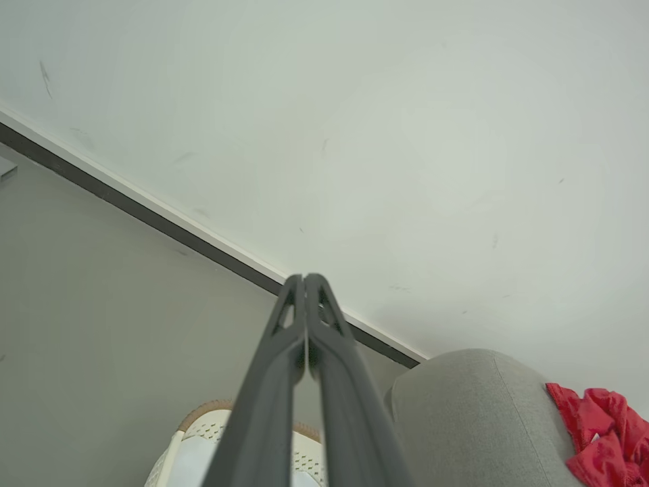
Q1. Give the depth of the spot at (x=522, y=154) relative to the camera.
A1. 63.6 centimeters

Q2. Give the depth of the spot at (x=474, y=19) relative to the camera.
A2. 51.5 centimeters

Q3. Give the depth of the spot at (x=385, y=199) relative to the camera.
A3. 68.5 centimeters

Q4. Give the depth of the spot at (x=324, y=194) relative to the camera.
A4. 67.8 centimeters

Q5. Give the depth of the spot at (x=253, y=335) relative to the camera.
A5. 70.0 centimeters

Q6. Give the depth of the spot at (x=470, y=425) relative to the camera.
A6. 53.0 centimeters

